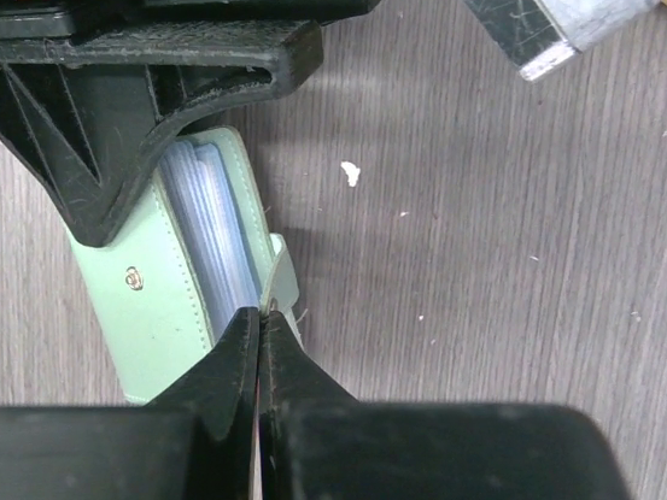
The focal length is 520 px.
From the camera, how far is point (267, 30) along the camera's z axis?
106mm

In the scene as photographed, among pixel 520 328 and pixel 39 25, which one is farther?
pixel 520 328

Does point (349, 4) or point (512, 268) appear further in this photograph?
point (512, 268)

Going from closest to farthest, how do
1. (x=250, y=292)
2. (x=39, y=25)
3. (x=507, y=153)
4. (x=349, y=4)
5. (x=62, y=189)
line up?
1. (x=39, y=25)
2. (x=349, y=4)
3. (x=62, y=189)
4. (x=250, y=292)
5. (x=507, y=153)

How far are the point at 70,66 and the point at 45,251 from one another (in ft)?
0.382

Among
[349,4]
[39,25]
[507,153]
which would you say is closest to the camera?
[39,25]

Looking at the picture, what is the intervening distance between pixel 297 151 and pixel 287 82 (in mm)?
112

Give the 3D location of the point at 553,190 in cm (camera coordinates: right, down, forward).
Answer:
(8.6, -2.3, 21.8)

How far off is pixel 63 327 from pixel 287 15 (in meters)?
0.182

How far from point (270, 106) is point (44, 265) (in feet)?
0.404

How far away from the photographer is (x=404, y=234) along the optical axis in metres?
0.220

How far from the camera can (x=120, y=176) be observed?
6.01 inches

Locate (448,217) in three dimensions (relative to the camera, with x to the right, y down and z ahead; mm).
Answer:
(46, -13, 220)

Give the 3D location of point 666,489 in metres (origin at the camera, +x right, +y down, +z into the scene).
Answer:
(0.142, 0.103, 0.240)

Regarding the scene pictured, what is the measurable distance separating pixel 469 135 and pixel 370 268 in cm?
6.5

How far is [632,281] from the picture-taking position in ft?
0.738

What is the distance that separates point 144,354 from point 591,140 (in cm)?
19.1

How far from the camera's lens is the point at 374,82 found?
8.28 inches

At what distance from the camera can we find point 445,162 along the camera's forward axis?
21.6 cm

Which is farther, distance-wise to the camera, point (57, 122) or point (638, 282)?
point (638, 282)

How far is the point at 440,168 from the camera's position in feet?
0.709

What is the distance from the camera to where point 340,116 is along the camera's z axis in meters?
0.212

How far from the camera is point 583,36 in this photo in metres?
0.093
